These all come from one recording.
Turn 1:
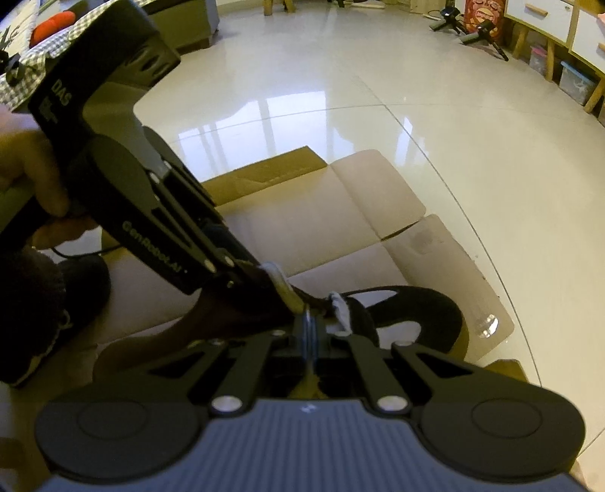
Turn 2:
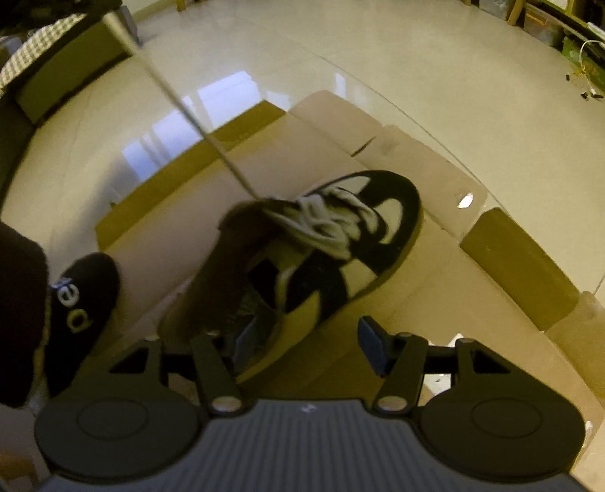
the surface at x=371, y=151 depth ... 297 mm
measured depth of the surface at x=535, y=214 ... 263 mm
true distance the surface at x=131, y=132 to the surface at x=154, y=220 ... 270 mm
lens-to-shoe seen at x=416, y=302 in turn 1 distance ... 173 mm
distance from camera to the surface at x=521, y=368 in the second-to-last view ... 142 mm
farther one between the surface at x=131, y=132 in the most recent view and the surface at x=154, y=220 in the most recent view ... the surface at x=131, y=132 in the most recent view
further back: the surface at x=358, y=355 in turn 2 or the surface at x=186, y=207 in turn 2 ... the surface at x=186, y=207 in turn 2
